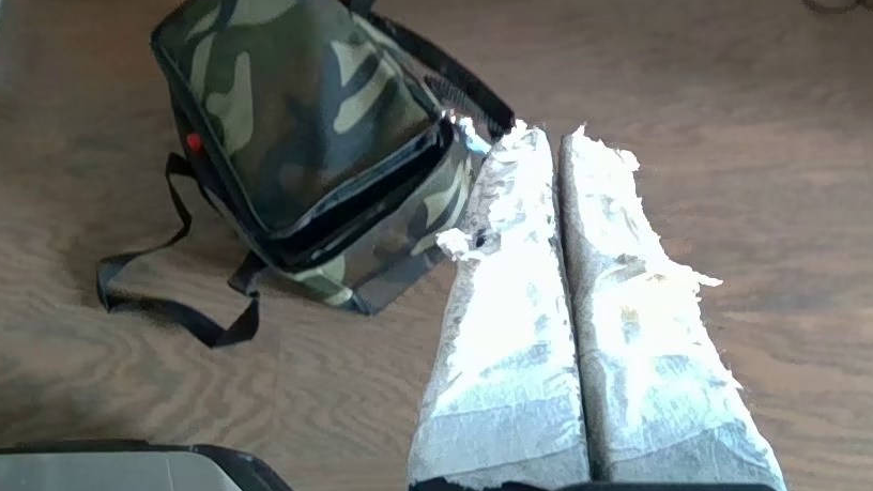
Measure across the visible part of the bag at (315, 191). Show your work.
True span ≈ 29.0 cm
Opposite edges: (173, 114), (438, 259)
Span in the image = √((438 − 173)² + (259 − 114)²) = 302 px
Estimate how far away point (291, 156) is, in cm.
58.3
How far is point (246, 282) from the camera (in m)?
0.60
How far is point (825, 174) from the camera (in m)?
0.71
